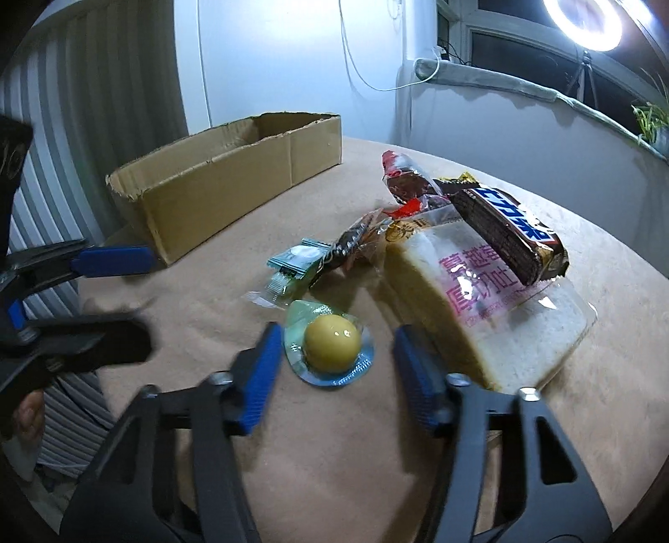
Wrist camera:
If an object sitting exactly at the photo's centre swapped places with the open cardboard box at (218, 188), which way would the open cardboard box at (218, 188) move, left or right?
right
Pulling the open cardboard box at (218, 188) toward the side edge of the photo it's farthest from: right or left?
right
